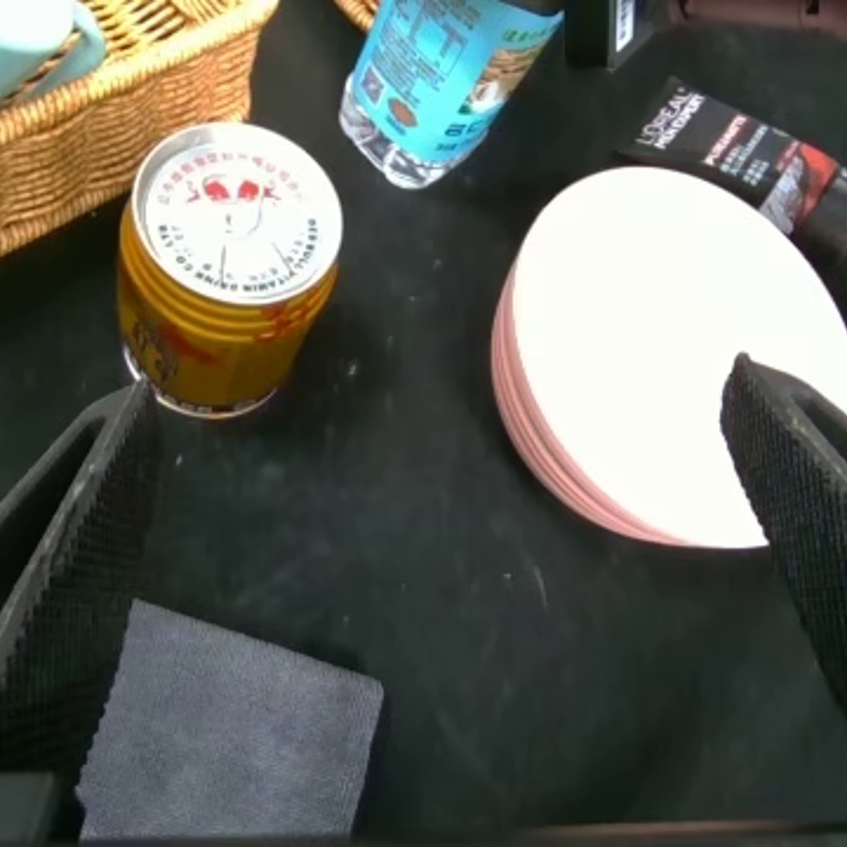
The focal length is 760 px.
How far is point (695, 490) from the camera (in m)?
0.256
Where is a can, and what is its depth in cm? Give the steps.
Location: (231, 236)
Endpoints: (122, 256), (334, 286)
Apparent span = √((334 - 122)² + (286 - 256)²) = 214 px
Actual span ≈ 6.1 cm
Distance = focal length · actual span / apparent span = 760 · 6.1 / 214 = 21.7 cm
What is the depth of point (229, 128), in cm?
21.5
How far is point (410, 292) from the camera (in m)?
0.326
